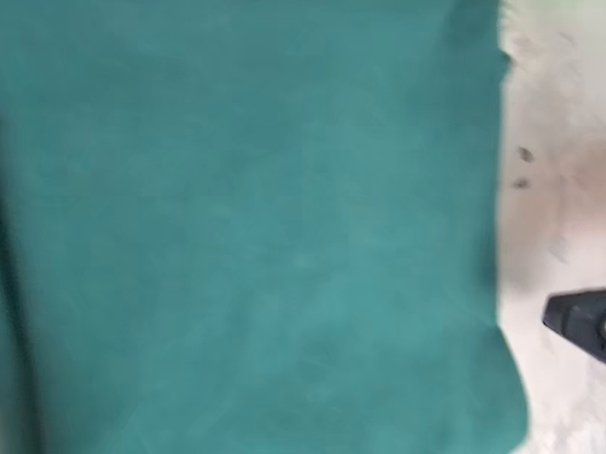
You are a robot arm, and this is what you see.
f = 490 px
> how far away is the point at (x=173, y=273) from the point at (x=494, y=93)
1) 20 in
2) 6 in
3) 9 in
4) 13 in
3) 9 in
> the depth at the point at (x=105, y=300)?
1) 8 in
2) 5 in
2) 5 in
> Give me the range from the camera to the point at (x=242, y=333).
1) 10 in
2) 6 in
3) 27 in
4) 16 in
2) 6 in
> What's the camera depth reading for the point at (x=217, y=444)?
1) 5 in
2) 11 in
1) 5 in
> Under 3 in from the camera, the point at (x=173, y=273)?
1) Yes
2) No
2) No
